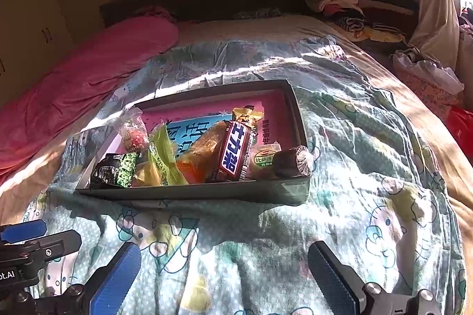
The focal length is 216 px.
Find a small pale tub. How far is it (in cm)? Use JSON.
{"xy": [264, 158], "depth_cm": 21.7}
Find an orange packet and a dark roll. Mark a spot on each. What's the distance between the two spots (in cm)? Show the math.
Orange packet: at (204, 151), depth: about 24.3 cm
Dark roll: at (290, 162), depth: about 17.9 cm
Gap across the image: about 8.2 cm
Depth gap = 24.3 - 17.9 = 6.4 cm
Distance = sqrt(gap across the image^2 + depth gap^2) = sqrt(8.2^2 + 6.4^2) = 10.4 cm
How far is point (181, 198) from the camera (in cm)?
22.4
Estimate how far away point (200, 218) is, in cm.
22.3
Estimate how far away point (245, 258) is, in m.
0.190
